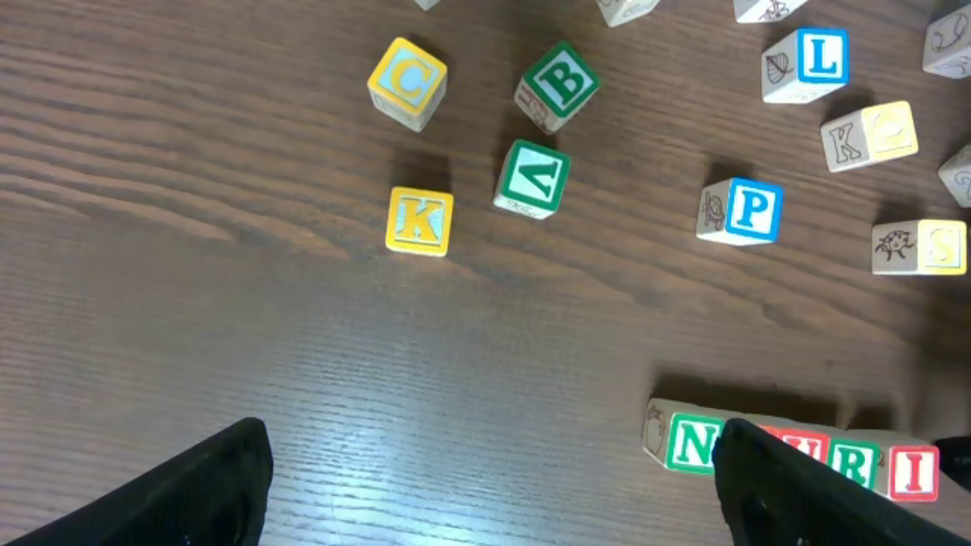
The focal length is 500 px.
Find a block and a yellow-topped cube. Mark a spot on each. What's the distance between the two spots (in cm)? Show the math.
Block: at (405, 84), depth ≈ 24.1 cm
Yellow-topped cube: at (419, 211), depth ≈ 24.0 cm
Offset in the image plane ≈ 6.3 cm
Depth offset = 24.1 - 24.0 = 0.1 cm
Straight-line distance = √(offset in the image plane² + depth offset²) = √(6.3² + 0.1²) = 6.3 cm
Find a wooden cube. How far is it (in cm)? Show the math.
Location: (557, 88)
Edges: (527, 115), (584, 62)
Apparent size = √((584 - 527)² + (115 - 62)²) = 78 px
Physical size ≈ 3.9 cm
Distance from the camera = focal length · physical size / apparent size = 500 · 3.9 / 78 = 25.0 cm
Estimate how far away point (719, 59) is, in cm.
29.0
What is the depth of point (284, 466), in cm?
26.1
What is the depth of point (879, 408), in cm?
29.9
